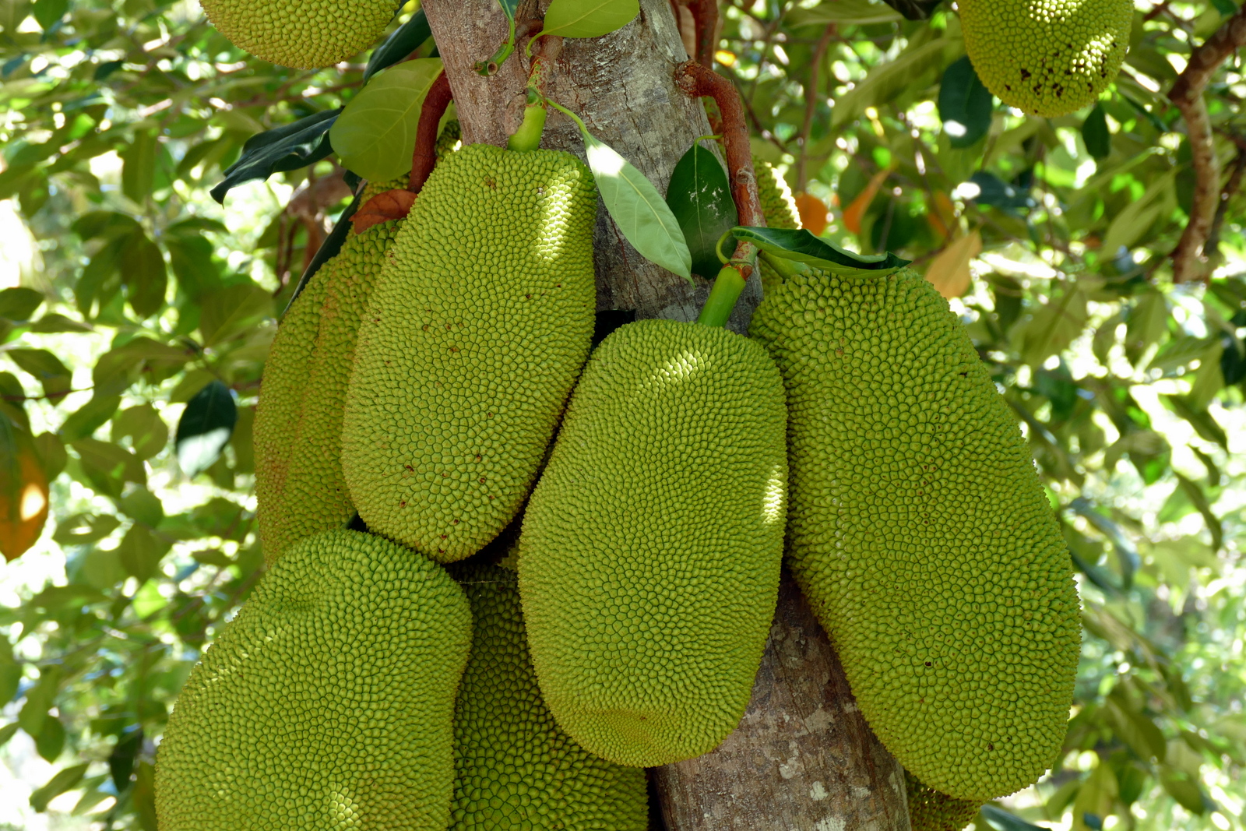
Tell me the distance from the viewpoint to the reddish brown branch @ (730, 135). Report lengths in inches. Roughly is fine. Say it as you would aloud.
forty-one inches
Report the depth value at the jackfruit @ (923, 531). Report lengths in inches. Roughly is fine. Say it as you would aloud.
thirty-seven inches
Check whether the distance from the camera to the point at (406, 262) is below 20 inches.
nope
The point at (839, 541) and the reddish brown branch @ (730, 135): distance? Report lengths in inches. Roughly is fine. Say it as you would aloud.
fourteen inches
